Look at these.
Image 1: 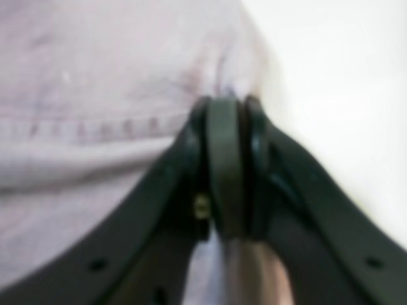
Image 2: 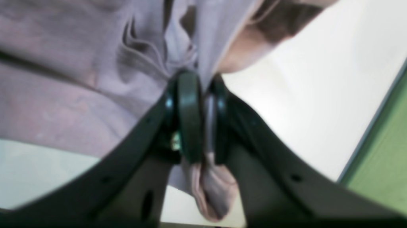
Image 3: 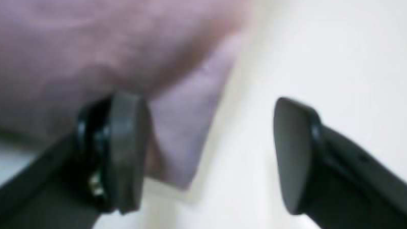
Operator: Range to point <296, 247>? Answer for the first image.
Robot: 3.1 inches
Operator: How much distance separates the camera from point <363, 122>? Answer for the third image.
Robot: 5.7 inches
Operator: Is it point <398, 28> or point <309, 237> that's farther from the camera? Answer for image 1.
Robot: point <398, 28>
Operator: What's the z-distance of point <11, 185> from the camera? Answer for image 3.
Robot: 2.6 inches
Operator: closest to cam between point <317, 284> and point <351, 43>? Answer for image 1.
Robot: point <317, 284>
